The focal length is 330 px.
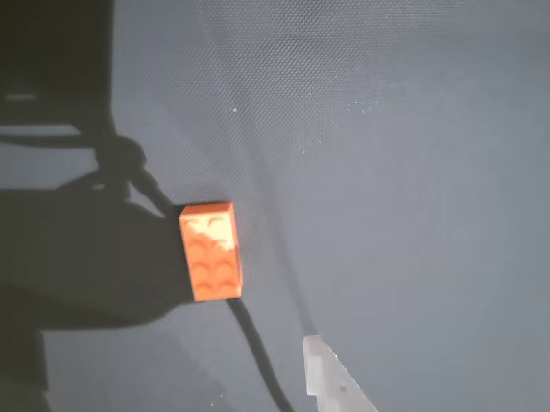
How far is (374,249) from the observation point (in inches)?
5.01

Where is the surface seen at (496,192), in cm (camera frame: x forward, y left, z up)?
(12.6, -8.0, 0.5)

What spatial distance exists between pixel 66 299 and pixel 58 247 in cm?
2.1

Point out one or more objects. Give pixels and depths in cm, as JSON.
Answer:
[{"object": "brick", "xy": [210, 250], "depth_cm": 11.4}]

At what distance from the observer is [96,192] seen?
0.377 ft

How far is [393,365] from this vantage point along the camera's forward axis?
0.139m

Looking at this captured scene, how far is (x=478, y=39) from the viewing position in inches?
4.50

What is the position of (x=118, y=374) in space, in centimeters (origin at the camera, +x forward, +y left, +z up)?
(13.1, 6.4, -6.9)

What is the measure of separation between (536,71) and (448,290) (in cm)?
8.2

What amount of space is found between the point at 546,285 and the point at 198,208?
0.458 feet

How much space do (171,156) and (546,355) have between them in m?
0.175

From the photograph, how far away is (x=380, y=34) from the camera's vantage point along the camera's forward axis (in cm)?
11.2

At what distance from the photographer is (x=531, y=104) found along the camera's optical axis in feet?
0.393

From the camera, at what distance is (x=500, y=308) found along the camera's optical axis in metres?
0.136

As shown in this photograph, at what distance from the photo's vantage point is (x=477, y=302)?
0.135 meters
